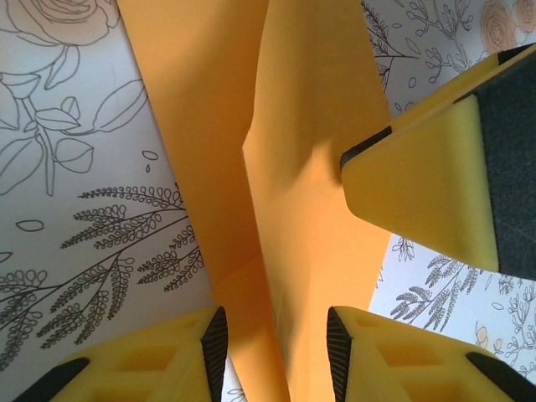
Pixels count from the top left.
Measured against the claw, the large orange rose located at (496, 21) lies right.
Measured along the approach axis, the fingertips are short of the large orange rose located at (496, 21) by 148 mm.
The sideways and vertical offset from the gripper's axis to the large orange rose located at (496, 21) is 130 mm to the right and 84 mm up.
